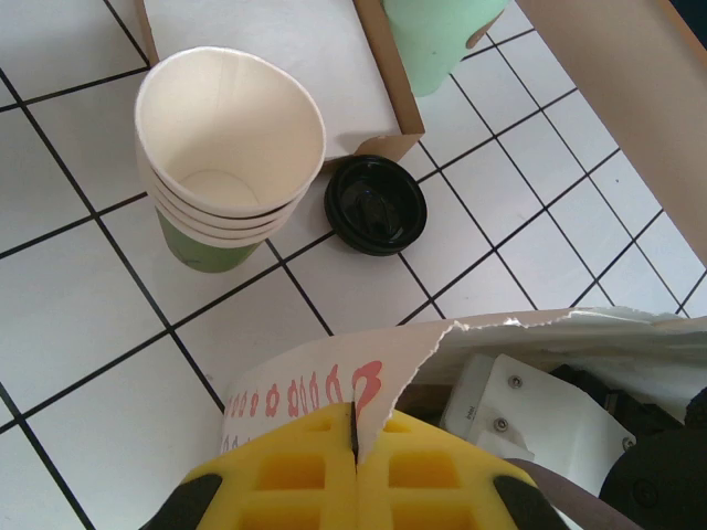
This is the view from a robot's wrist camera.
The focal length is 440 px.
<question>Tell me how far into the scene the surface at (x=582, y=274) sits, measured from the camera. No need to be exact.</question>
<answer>It's roughly 49 centimeters from the lens.</answer>
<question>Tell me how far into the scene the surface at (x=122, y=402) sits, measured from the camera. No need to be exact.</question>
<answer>It's roughly 29 centimeters from the lens.</answer>
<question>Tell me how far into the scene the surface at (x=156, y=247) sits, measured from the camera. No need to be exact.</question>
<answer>It's roughly 33 centimeters from the lens.</answer>
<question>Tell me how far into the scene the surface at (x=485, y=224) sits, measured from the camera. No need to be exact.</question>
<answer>It's roughly 45 centimeters from the lens.</answer>
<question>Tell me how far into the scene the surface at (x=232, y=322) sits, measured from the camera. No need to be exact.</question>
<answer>It's roughly 33 centimeters from the lens.</answer>
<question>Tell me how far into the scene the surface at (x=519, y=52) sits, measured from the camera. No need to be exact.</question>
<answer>It's roughly 57 centimeters from the lens.</answer>
